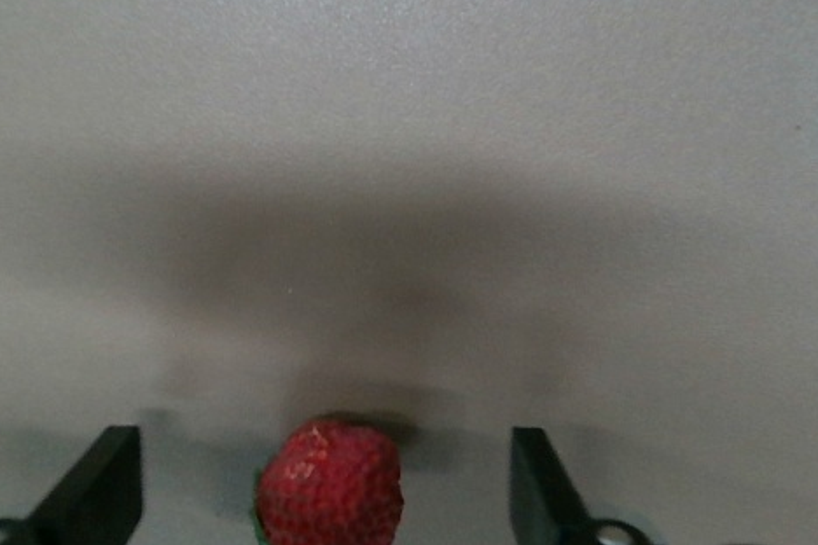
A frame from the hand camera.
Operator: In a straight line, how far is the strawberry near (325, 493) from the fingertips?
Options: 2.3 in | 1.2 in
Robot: 1.2 in
